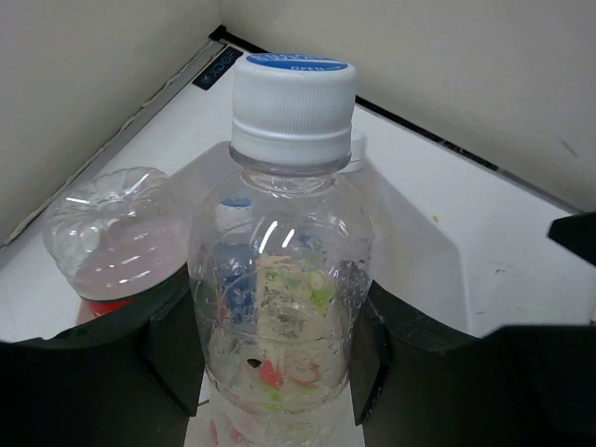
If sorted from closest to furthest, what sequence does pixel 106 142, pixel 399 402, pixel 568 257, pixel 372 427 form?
1. pixel 399 402
2. pixel 372 427
3. pixel 568 257
4. pixel 106 142

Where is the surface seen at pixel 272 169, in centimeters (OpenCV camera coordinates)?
(-0.5, -1.7, 10.6)

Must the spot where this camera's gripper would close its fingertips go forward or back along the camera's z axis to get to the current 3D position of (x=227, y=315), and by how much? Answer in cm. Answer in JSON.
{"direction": "back", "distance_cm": 3.5}

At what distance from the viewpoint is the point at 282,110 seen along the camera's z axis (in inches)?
3.77

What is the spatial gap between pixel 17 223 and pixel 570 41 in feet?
2.420

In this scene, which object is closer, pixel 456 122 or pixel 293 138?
pixel 293 138

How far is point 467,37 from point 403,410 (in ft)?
1.754

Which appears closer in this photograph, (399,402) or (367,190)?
(399,402)

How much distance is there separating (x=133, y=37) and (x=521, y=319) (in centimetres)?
66.3

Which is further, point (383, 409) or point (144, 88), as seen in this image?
point (144, 88)

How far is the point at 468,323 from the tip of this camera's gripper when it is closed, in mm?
417

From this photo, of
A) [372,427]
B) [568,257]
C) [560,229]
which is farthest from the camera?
[568,257]

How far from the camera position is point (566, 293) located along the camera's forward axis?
0.492 m

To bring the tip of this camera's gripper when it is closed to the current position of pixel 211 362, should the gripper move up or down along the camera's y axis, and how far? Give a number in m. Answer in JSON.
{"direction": "down", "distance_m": 0.030}

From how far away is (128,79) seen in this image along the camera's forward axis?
0.552 meters

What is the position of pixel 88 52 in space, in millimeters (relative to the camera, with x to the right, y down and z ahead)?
(-264, -227, 471)

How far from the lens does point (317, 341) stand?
0.374 feet

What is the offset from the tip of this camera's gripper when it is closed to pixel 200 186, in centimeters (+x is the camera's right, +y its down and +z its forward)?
(-12.8, -7.6, 39.3)

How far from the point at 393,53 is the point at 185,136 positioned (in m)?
0.343

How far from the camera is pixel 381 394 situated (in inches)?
2.96

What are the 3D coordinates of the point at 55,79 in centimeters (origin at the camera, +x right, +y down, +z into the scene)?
(-29.4, -18.4, 45.1)

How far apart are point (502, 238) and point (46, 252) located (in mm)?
642

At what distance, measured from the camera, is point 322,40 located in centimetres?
59.6

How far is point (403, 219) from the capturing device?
0.531 m

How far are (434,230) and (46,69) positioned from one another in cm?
54.4

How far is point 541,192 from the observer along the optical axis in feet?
1.924

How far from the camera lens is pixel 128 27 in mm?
505
